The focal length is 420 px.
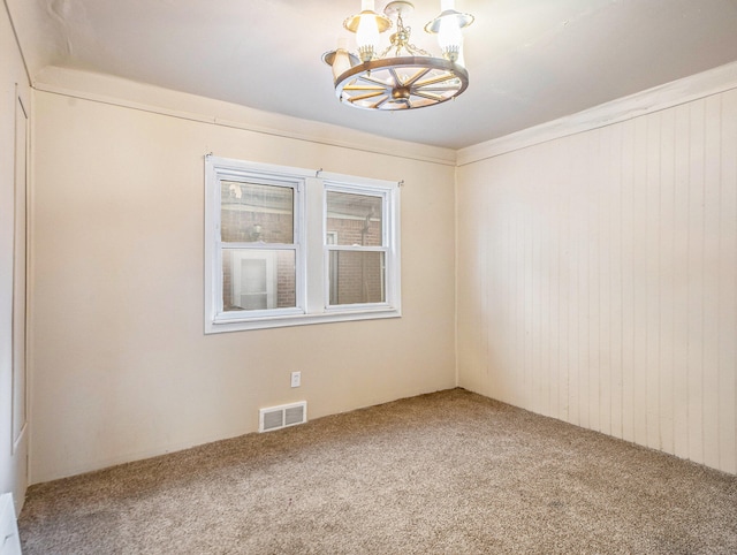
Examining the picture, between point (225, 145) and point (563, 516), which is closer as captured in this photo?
point (563, 516)

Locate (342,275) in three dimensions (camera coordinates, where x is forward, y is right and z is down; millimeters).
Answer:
(3736, -232, -15)

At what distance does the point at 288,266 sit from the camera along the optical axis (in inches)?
135

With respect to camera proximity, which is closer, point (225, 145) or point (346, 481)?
point (346, 481)

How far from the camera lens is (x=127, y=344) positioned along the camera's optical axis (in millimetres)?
2662

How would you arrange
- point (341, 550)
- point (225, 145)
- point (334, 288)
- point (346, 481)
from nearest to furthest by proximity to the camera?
point (341, 550) < point (346, 481) < point (225, 145) < point (334, 288)

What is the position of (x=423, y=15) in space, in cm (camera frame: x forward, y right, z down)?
(194, 25, -122)

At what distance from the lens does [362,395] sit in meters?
3.68

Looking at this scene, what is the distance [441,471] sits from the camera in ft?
8.33

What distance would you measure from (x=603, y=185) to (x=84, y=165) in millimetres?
3501

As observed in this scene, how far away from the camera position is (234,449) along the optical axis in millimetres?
2848

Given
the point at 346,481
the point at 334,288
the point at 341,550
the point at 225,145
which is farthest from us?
the point at 334,288

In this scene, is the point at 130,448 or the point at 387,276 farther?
the point at 387,276

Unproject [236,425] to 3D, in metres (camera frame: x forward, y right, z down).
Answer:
(3.07, -0.97, 1.09)

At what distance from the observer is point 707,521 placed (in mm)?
2016

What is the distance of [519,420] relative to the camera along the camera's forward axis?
3371 mm

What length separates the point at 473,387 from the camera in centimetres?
413

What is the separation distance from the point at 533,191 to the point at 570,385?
162 cm

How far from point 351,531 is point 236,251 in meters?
2.05

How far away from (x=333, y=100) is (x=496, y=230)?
1.91 m

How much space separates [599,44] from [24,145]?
310cm

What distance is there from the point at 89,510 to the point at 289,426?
138 centimetres

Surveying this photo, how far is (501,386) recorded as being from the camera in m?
3.86
